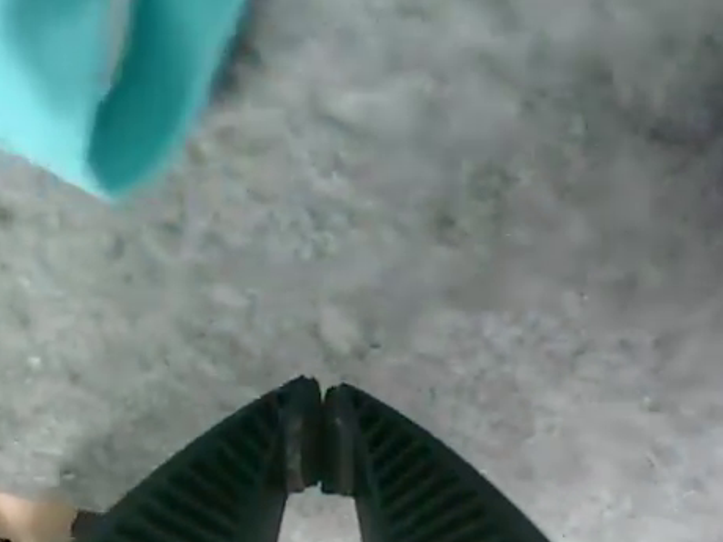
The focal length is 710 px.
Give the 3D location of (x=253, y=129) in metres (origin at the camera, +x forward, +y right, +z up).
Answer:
(0.133, -0.020, 0.026)

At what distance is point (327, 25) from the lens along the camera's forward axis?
0.405 ft

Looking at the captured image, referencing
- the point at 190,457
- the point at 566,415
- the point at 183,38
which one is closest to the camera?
the point at 190,457

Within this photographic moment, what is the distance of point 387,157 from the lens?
0.133 m

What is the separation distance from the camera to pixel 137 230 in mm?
144

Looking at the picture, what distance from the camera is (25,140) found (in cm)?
12.1

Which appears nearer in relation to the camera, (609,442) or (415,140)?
(415,140)

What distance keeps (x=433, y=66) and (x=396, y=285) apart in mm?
44

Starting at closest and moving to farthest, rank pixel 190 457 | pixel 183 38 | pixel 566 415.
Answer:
pixel 190 457
pixel 183 38
pixel 566 415

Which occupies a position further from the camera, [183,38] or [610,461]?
[610,461]

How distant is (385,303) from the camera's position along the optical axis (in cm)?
14.8

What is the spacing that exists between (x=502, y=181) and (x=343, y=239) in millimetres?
33

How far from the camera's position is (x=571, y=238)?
0.449 feet

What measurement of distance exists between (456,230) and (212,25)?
0.189ft

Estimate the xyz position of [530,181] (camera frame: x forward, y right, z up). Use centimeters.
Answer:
(13.3, 3.2, 1.7)

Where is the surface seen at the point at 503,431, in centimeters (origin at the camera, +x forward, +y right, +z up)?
(16.0, 3.2, -3.7)

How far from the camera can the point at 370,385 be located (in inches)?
6.20

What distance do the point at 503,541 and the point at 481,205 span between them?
0.066 meters

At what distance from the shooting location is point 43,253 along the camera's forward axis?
0.489ft

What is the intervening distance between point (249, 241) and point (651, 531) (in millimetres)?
119

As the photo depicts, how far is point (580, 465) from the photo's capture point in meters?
0.163

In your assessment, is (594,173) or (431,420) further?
(431,420)

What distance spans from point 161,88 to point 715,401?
129 millimetres
